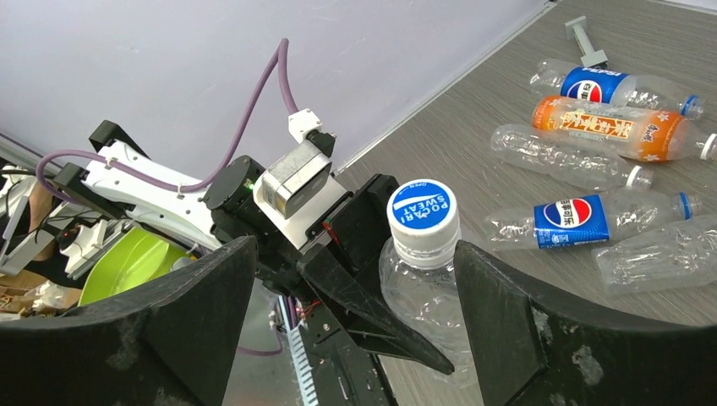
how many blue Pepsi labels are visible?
Two
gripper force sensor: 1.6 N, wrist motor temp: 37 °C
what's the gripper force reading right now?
The gripper force reads 1.6 N.
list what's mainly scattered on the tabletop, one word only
Bottles
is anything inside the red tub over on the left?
The tub on the left is green, not red.
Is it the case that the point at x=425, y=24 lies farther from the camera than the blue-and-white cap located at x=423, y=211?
Yes.
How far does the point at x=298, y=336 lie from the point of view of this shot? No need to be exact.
Roughly 63 centimetres.
